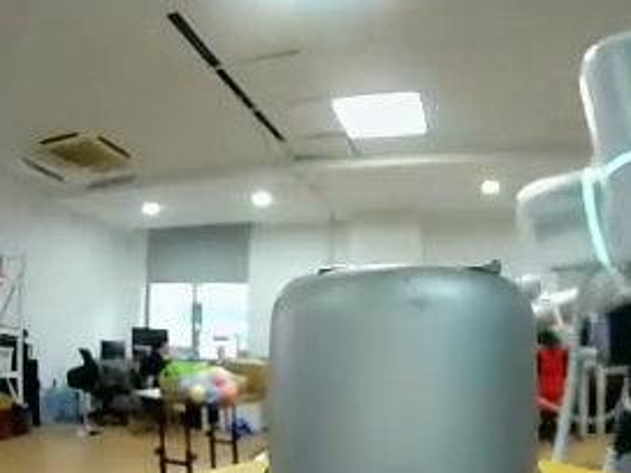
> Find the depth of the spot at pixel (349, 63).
The distance from the camera to the spot at pixel (349, 63) is 287.1 cm.
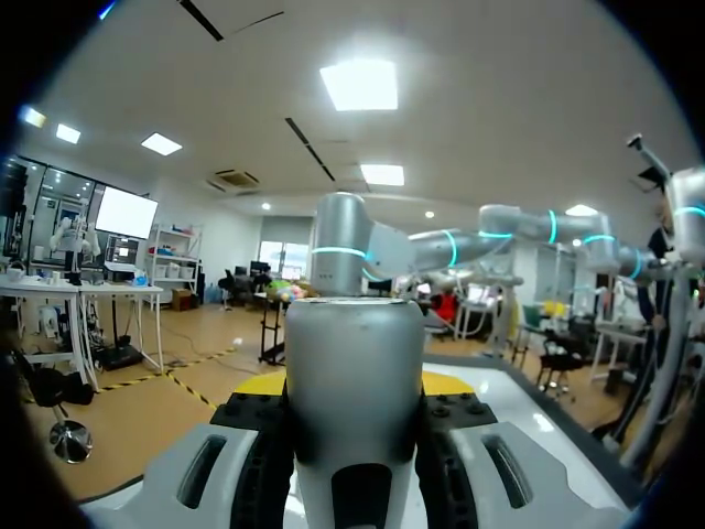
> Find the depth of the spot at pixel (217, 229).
The distance from the camera to the spot at pixel (217, 229) is 456.2 cm.
